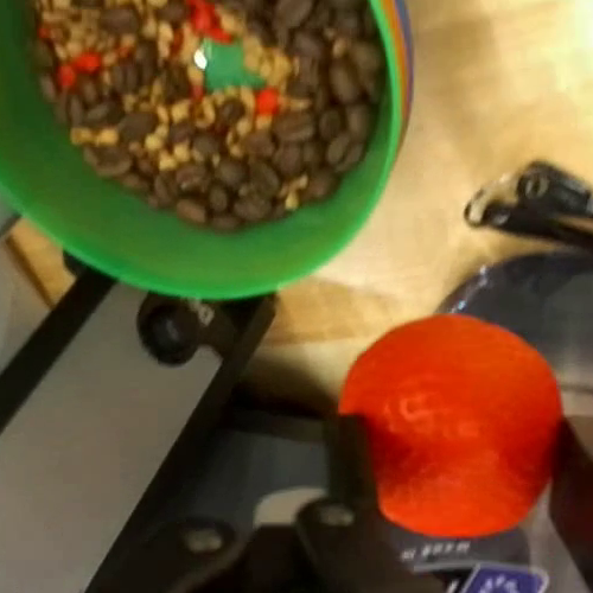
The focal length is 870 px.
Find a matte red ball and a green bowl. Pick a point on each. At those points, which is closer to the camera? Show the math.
Matte red ball: at (454, 395), depth ≈ 15.7 cm
Green bowl: at (133, 241), depth ≈ 24.7 cm
Compare the depths: 15.7 < 24.7
Closer to the camera: matte red ball
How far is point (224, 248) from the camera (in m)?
0.248
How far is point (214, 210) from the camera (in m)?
0.252
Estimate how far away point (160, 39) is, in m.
0.231
